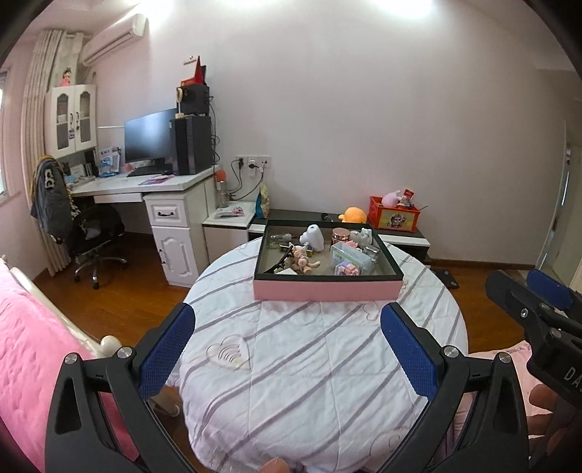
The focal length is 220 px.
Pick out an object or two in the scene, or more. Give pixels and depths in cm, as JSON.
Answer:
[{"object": "small pink cube-like block", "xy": [345, 270], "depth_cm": 40.3}, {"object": "rose-gold round jar", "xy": [340, 236], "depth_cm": 51.0}, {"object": "beige jointed doll", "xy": [303, 257], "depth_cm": 45.5}, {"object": "round desk", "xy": [327, 381], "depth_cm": 25.2}, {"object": "white figurine", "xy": [314, 237], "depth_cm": 53.0}]

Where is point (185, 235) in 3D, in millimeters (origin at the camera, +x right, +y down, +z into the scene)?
(-580, -25, 1204)

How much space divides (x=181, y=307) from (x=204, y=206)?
1.36 metres

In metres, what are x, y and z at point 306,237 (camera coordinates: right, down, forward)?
(0.048, -0.005, 0.536)

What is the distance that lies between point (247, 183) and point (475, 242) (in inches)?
82.36

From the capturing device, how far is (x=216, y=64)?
1.18m

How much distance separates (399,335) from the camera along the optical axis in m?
0.09

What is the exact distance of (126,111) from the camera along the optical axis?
135.4 cm

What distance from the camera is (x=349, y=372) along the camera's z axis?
263mm

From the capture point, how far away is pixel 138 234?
1907 mm

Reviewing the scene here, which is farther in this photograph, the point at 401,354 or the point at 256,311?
the point at 256,311

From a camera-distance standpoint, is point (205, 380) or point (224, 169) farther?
point (224, 169)

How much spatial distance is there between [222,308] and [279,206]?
1314mm

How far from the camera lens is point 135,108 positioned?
4.404 feet

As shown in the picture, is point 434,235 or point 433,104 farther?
point 434,235

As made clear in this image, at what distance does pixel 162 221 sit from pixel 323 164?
1.10 m

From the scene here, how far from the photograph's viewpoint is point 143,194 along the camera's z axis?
1.11 metres

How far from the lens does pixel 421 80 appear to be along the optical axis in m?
1.07
